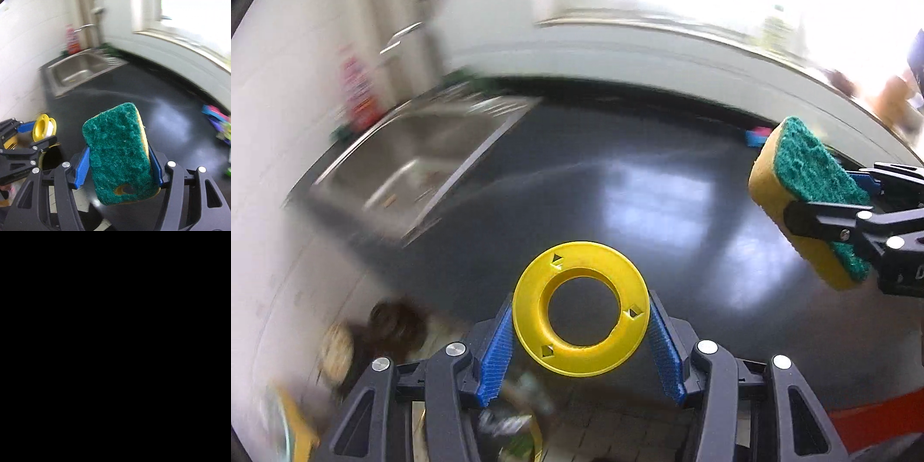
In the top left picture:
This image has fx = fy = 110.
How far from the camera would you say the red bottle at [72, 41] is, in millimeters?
It's roughly 693 mm from the lens.
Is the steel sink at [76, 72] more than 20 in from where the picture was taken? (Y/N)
Y
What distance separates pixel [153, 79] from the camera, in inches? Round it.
Roughly 17 in.
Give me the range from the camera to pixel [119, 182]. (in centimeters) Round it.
Close to 8 cm.
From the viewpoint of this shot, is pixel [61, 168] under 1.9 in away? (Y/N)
N
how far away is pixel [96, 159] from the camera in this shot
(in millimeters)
About 99 mm from the camera.
